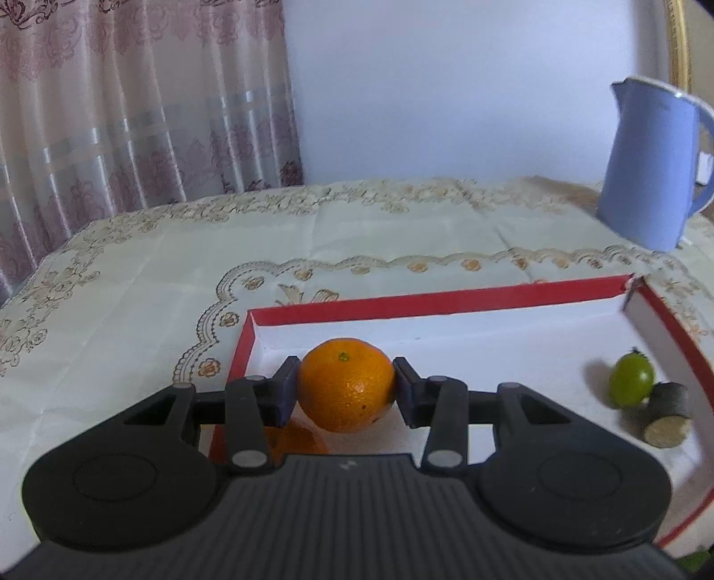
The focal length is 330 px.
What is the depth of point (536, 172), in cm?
90.7
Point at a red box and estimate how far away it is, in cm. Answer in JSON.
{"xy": [437, 296], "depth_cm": 21.1}
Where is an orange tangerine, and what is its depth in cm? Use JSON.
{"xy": [346, 386], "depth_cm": 12.6}
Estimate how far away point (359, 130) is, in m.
1.04
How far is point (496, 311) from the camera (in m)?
0.21
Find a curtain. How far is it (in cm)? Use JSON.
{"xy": [134, 111], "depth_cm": 61.8}
